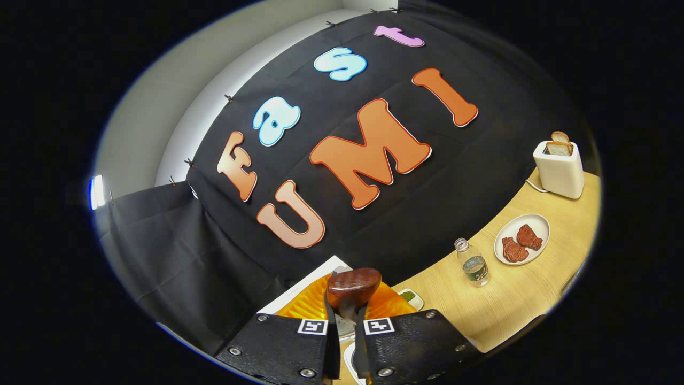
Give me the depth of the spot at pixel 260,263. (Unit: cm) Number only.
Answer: 80.4
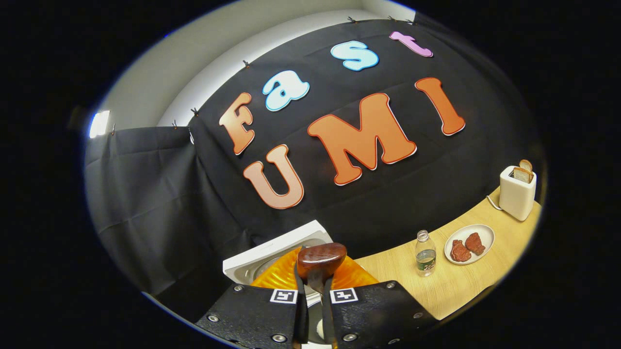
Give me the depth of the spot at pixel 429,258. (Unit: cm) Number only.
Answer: 26.6
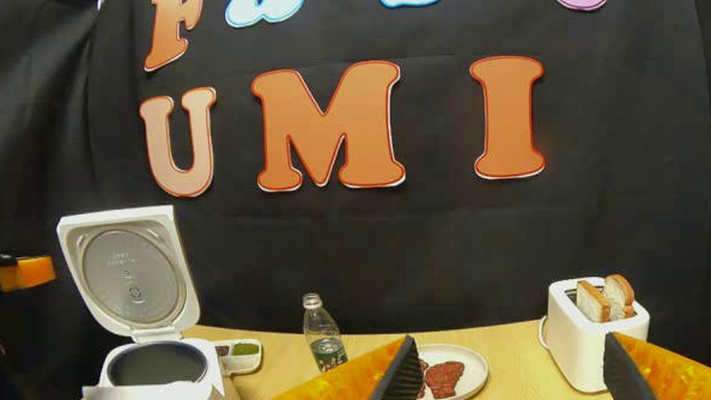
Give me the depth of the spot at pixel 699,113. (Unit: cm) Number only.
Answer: 63.8
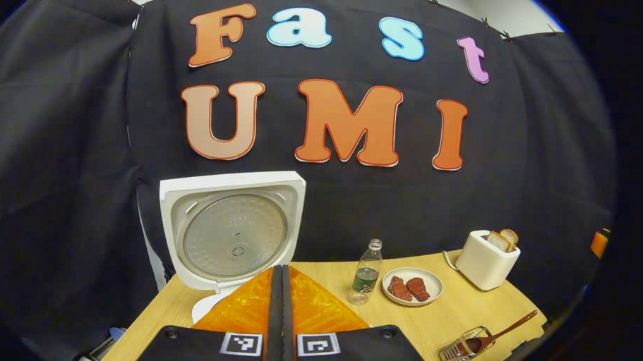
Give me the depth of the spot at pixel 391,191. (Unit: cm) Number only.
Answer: 78.5
